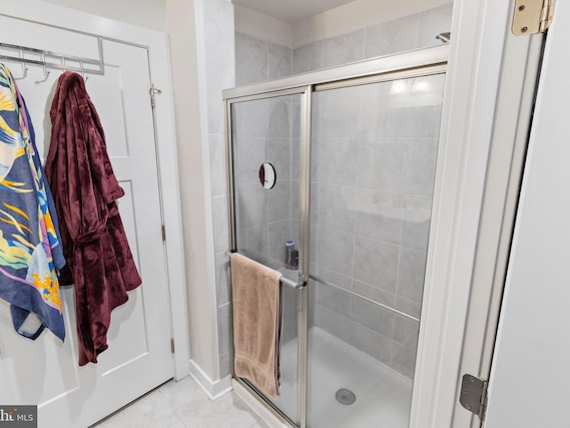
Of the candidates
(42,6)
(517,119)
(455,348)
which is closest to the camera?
(517,119)

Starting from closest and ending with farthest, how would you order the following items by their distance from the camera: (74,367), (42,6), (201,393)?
(42,6)
(74,367)
(201,393)

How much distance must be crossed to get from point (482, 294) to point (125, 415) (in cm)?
191

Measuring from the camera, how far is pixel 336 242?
1.73 metres

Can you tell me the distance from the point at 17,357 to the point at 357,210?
5.69 ft

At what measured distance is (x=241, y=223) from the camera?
5.51ft

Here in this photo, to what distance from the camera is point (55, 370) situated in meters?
1.44

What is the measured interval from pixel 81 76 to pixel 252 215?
961 millimetres

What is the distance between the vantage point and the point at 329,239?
65.5 inches

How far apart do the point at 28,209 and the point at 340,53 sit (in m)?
1.79

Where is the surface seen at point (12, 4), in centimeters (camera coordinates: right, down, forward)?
(-101, -78, 114)

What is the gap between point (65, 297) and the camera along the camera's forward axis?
4.58 feet

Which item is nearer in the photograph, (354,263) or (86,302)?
(86,302)

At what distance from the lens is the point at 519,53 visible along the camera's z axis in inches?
19.4

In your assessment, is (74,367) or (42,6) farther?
(74,367)

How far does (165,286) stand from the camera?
177 cm

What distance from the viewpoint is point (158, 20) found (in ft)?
4.98

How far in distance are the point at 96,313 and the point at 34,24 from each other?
3.96 feet

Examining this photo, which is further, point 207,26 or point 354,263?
point 354,263

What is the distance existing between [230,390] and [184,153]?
4.68ft

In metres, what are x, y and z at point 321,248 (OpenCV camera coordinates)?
(0.19, 0.18, 1.57)

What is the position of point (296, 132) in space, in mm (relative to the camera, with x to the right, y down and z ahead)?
(48, -348, 1294)

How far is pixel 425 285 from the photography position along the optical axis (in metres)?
0.70
